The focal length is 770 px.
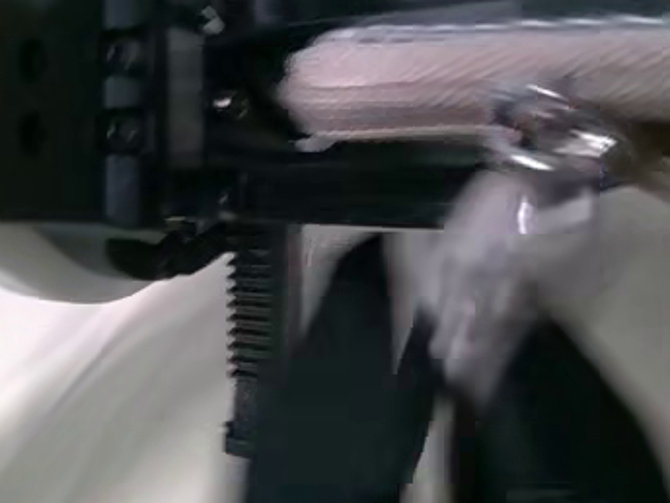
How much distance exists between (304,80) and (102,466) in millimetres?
174

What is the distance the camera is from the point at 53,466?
0.24m

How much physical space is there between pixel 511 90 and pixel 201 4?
4.5 cm

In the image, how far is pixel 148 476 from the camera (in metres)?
0.21

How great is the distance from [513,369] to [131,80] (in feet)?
0.19

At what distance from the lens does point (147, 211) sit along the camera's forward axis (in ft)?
0.32

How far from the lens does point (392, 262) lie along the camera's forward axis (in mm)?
78

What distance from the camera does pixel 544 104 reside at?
68 millimetres

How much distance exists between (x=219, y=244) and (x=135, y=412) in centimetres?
14.1

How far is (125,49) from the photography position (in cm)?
9.3

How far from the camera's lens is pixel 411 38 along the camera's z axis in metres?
0.08

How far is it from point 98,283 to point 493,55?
0.254ft

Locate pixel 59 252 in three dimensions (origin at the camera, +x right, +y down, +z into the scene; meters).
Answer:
(-0.042, 0.000, 0.117)

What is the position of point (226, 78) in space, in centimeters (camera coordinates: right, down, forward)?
(-1.4, -2.3, 10.1)

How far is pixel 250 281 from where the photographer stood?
0.11 metres

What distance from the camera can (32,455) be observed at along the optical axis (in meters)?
0.25

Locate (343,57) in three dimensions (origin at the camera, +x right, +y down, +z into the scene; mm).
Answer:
(1, -22, 86)

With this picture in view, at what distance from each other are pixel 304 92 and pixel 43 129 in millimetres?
36
